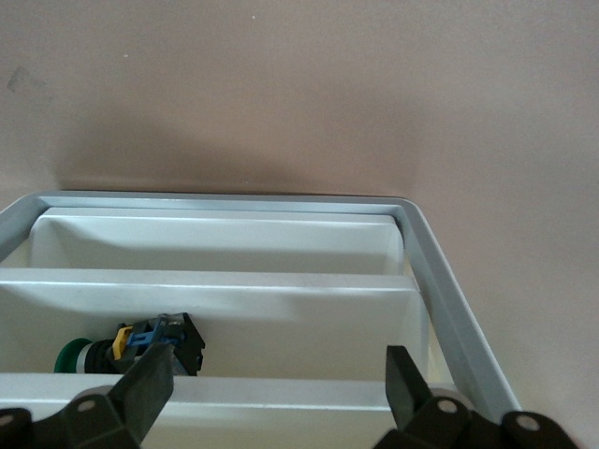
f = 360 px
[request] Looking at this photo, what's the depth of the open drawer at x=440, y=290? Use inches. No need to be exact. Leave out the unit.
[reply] 8
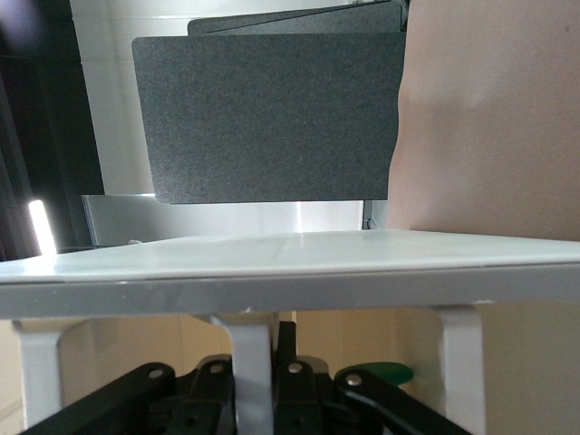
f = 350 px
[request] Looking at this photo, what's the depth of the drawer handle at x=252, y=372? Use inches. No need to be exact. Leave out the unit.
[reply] 4
